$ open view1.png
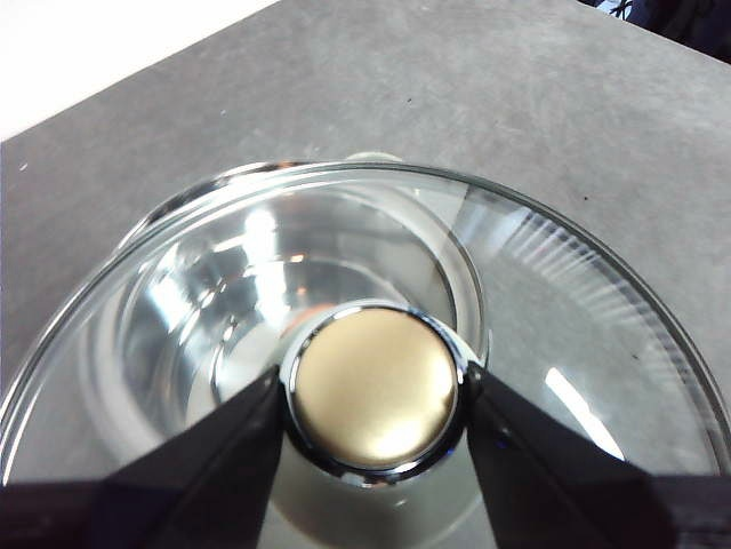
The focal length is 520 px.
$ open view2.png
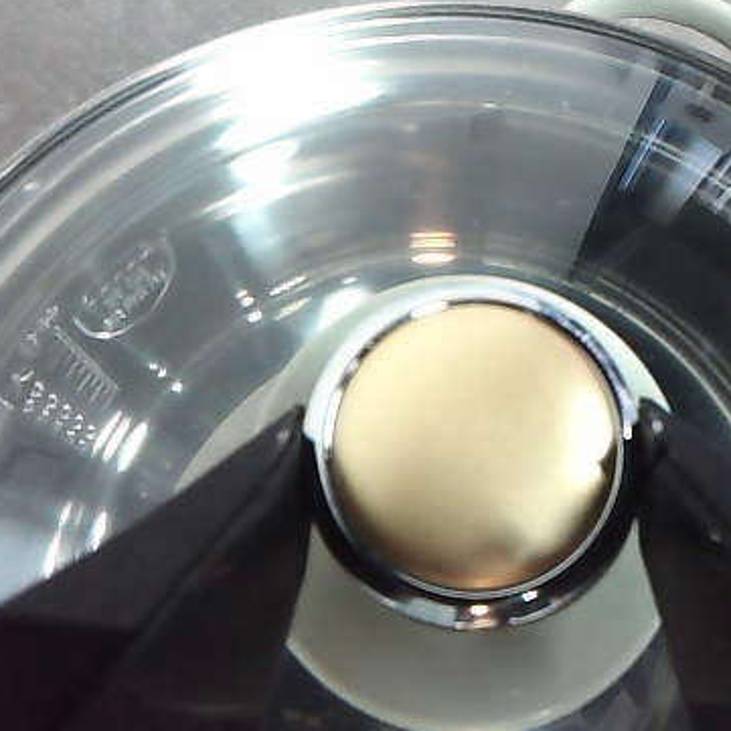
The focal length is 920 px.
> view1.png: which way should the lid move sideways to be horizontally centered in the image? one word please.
Left.
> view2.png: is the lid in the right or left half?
Right.
